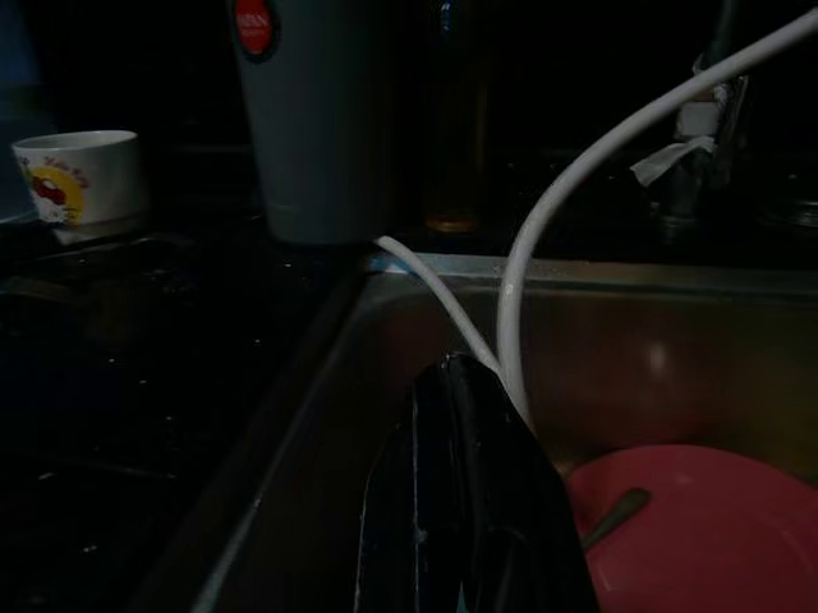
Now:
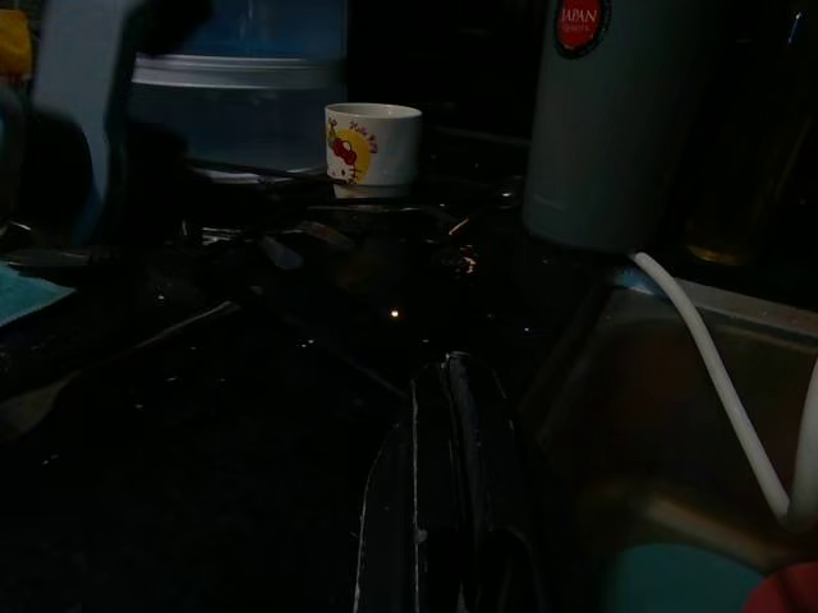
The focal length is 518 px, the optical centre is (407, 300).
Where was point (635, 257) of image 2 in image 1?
[379, 241]
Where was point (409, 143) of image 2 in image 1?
[127, 170]
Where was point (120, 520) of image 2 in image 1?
out of view
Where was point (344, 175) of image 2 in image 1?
[58, 217]
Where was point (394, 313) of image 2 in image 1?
[111, 360]
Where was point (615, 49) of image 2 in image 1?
[296, 48]
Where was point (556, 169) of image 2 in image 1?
[281, 172]
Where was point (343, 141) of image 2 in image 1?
[42, 179]
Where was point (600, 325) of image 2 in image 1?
[353, 314]
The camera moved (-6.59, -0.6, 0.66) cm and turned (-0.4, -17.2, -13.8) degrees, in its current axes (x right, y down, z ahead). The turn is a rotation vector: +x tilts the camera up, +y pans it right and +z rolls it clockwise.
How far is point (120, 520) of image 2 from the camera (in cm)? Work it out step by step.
Match in image 1: out of view, so can't triangulate
Estimated depth ≈ 17.1 cm
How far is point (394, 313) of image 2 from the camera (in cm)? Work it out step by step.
Match in image 1: (111, 360)
Lens distortion: small
Without the rotation = (111, 360) rotated by (0.4, 17.2, 13.8) degrees = (286, 303)
Disparity in x = 286 - 394 = -108 px
Pixels from centre = 286 - 407 = -121 px
Depth = (focal length × move right - pixels from centre × move ahead) / disparity = (518 × (-6.59) - (-121) × 0.66) / (-108) = (-3413.62 - (-79.86)) / (-108) = -3333.76 / (-108) = 30.9 cm
